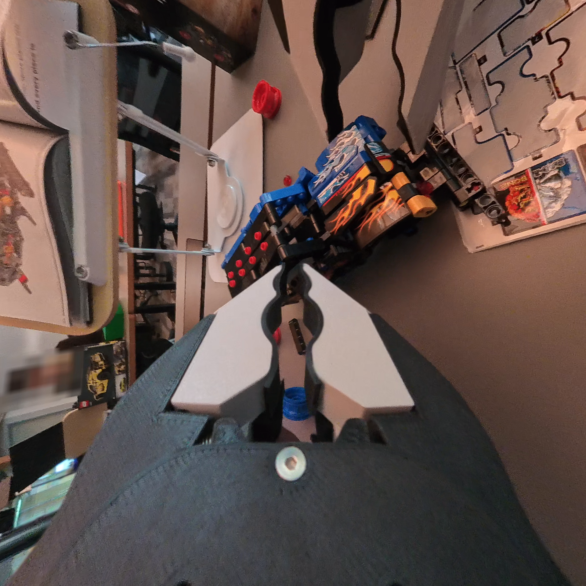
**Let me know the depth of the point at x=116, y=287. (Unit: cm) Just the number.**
26.5

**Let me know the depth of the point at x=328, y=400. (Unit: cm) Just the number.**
6.9

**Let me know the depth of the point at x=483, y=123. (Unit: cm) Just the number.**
14.3

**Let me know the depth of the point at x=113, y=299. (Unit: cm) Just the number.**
26.2

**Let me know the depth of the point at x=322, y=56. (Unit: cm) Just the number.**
13.3

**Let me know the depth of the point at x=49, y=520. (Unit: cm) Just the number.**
63.9

